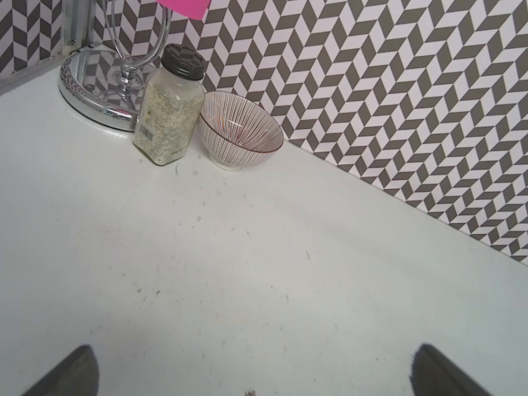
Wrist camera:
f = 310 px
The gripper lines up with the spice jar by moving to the left.
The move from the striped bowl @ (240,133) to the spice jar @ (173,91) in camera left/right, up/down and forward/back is 62 mm to the left, 20 mm up and 128 mm back.
